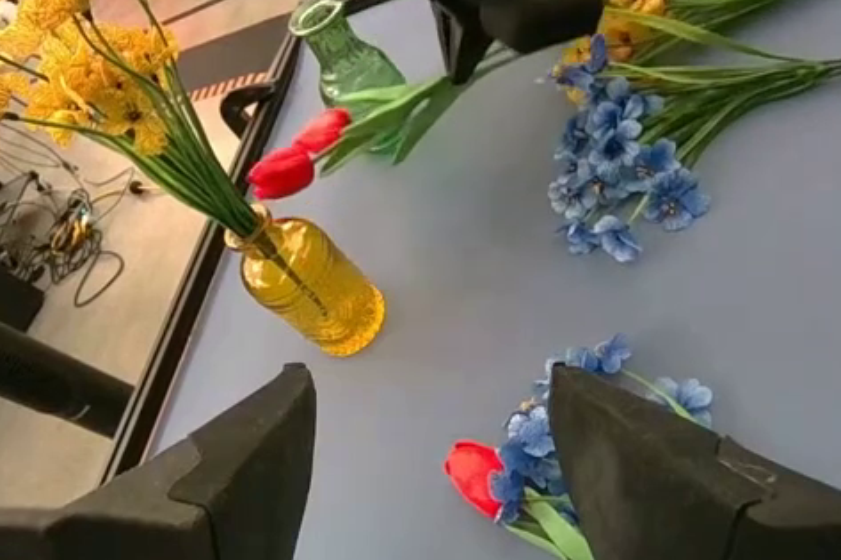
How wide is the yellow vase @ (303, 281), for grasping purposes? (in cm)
5.8 cm

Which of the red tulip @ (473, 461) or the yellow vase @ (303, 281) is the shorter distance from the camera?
the red tulip

